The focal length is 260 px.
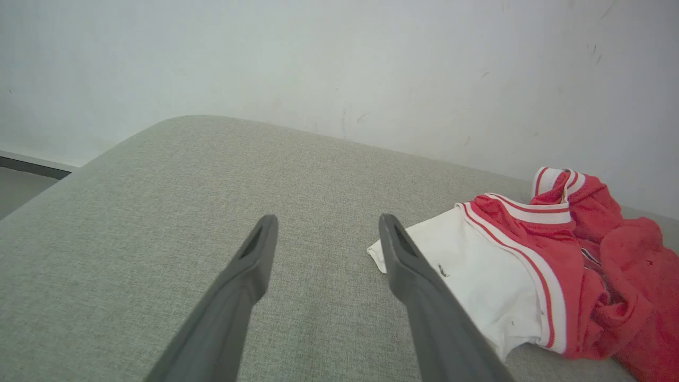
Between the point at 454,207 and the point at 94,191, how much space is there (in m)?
0.364

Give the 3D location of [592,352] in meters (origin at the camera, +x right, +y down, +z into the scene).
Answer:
(0.176, 0.114, 0.168)

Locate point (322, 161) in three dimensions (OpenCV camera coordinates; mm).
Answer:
(-19, -32, 334)

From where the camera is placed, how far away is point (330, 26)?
460 mm

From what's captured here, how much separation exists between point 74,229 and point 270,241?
0.219m

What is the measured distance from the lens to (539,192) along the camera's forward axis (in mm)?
287

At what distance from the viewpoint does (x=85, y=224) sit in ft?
0.679

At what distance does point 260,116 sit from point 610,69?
67.9 cm

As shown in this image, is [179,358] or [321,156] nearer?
[179,358]

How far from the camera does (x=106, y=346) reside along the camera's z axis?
0.465ft

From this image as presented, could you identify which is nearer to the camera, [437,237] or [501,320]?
[501,320]

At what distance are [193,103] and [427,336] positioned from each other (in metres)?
0.665

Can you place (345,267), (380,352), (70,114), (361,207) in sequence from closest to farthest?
(380,352)
(345,267)
(361,207)
(70,114)

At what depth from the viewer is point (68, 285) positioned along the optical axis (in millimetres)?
165

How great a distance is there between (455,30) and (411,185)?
316mm

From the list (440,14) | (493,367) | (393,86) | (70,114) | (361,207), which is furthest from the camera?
(70,114)

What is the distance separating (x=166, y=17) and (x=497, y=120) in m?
0.677

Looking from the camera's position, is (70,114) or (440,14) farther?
(70,114)

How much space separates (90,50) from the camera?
53.4 centimetres

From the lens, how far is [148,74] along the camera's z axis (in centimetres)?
55.4

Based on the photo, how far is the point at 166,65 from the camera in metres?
0.539

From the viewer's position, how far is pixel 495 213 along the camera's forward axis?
0.264 meters

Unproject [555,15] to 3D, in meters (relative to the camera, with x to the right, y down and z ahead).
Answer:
(0.358, -0.282, 0.403)
